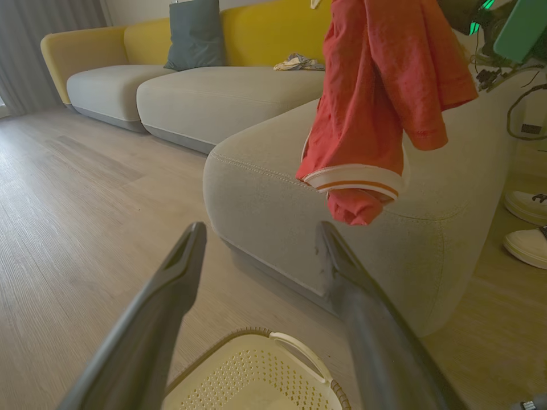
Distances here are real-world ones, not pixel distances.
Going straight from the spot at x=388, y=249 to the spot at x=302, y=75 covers 98.1 cm.
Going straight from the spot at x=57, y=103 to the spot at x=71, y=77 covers 93.4 cm.
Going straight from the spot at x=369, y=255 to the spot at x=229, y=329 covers 36.9 cm.
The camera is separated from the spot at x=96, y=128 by 200.6 cm.
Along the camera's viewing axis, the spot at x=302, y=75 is 117.6 cm out.
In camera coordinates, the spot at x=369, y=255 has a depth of 43.5 cm.
